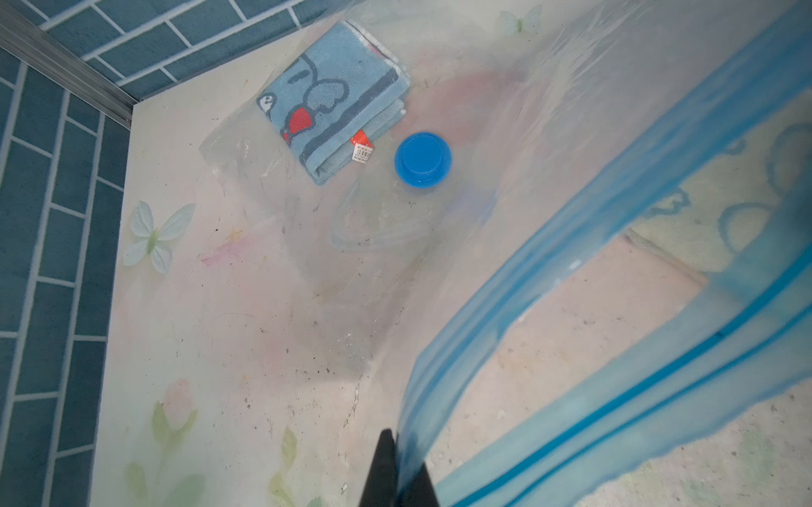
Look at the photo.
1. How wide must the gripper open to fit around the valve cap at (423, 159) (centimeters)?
The valve cap at (423, 159) measures 5.2 cm across.
